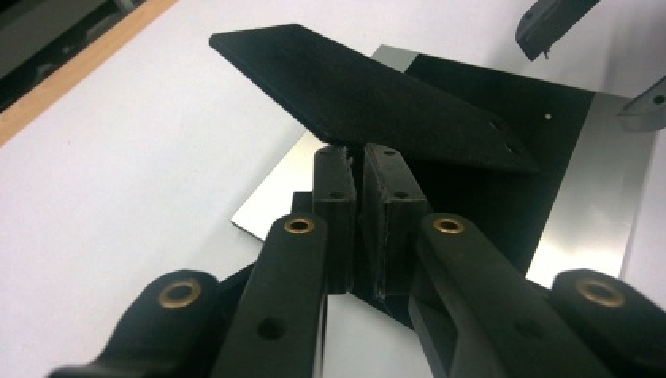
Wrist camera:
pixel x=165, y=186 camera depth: 21.1 cm
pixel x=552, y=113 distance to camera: 18.5 cm
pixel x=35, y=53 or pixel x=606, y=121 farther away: pixel x=35, y=53
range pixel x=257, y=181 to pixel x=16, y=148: 21.2 cm
